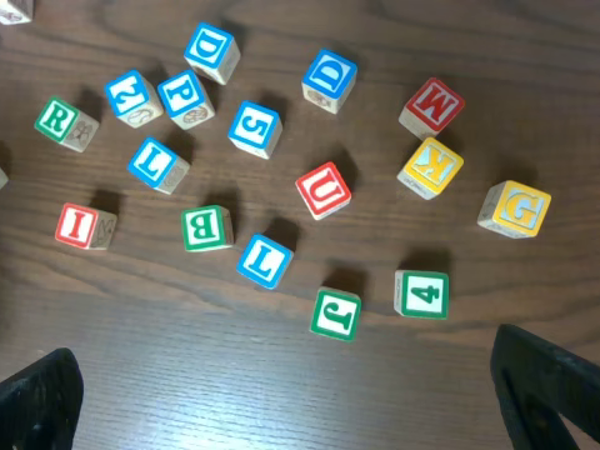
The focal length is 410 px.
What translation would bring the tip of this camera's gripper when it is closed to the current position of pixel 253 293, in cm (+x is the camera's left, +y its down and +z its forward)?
(3.0, 1.9, 22.2)

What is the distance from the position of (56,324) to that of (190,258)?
0.423 ft

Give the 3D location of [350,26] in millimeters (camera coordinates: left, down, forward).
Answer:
(-40, -160, 329)

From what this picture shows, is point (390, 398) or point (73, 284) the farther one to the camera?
point (73, 284)

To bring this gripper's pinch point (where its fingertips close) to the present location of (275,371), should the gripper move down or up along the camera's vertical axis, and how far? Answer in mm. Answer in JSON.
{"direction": "down", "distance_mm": 78}

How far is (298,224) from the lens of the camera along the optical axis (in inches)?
12.56

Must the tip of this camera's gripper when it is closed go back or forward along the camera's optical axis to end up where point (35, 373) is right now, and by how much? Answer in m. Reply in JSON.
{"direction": "back", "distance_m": 0.018}

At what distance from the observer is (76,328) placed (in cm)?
32.4

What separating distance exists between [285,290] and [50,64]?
0.289m

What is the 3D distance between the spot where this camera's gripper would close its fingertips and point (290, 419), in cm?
24.1

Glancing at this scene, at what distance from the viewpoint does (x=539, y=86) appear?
0.316m

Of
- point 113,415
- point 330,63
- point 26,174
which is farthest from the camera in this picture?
point 26,174

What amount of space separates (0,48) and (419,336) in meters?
0.440

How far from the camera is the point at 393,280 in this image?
12.24 inches

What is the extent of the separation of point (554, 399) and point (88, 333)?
0.336m

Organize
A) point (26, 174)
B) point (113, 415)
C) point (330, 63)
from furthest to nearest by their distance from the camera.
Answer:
point (26, 174)
point (113, 415)
point (330, 63)

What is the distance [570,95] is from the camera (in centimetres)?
31.4

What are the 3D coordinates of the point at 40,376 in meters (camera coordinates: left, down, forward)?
(0.052, 0.031, 0.078)

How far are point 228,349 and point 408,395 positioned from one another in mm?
139

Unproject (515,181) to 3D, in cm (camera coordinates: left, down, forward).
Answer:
(-16.0, -3.2, 31.1)

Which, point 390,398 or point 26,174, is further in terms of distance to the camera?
point 26,174

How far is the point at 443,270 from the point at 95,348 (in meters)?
0.283

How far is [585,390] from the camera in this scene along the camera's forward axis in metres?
0.070

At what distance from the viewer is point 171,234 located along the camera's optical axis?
1.067 ft

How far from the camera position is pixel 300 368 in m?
0.310

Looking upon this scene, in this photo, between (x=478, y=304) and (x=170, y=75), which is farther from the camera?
(x=170, y=75)

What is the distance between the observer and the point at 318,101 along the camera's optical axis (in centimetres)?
31.6
